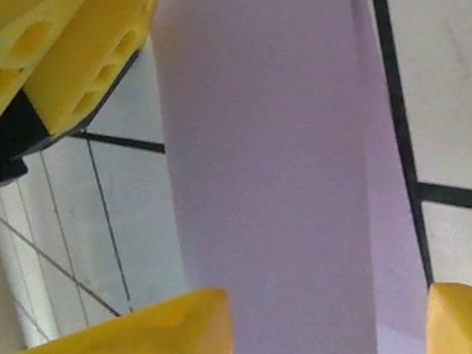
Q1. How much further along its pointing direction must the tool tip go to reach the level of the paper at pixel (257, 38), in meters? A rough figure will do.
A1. about 0.06 m

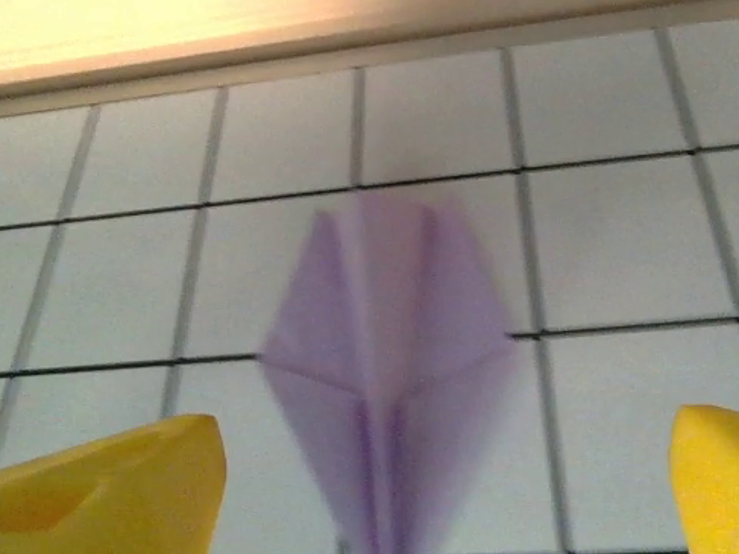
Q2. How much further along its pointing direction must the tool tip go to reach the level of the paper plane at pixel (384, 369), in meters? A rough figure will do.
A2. about 0.17 m

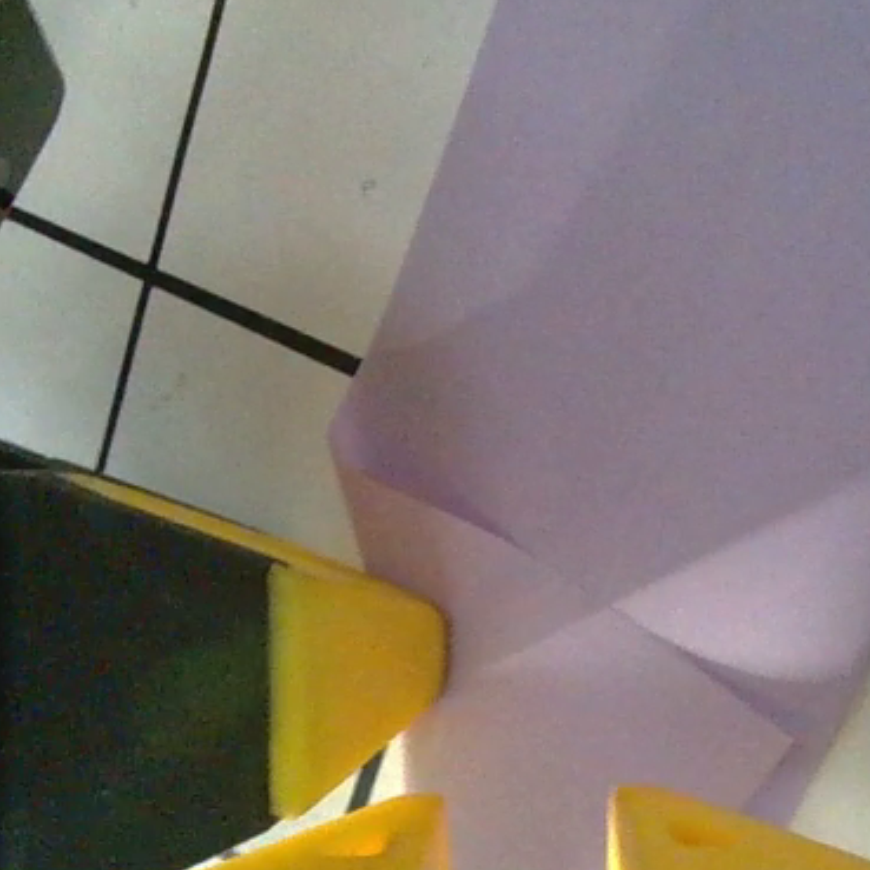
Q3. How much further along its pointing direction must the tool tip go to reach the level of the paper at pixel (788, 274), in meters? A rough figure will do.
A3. about 0.06 m

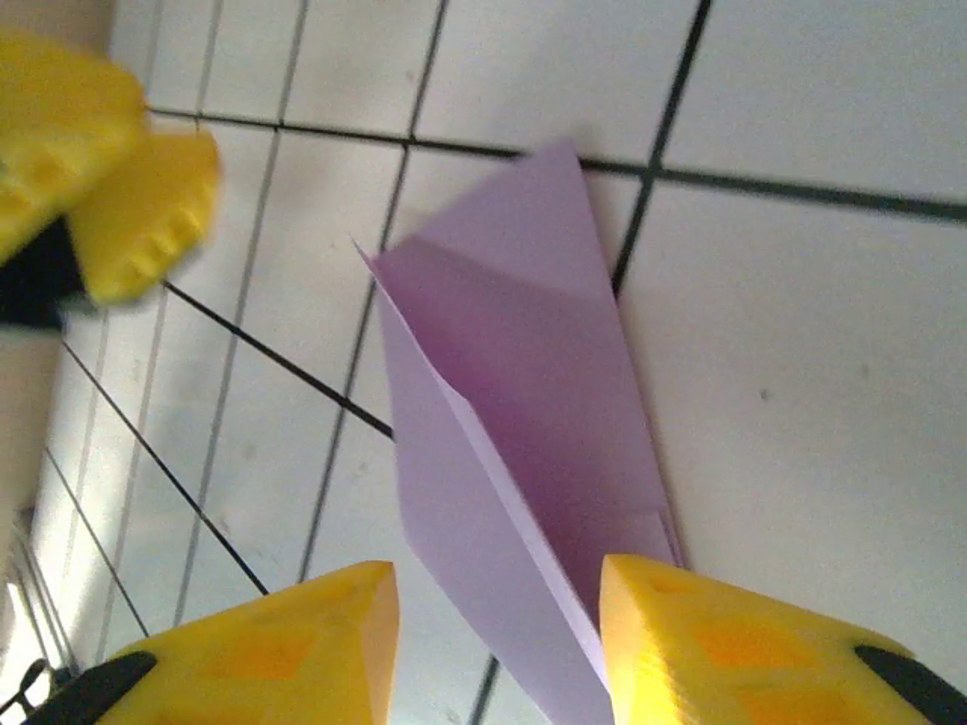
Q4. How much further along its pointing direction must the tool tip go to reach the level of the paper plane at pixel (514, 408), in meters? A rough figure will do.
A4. about 0.08 m

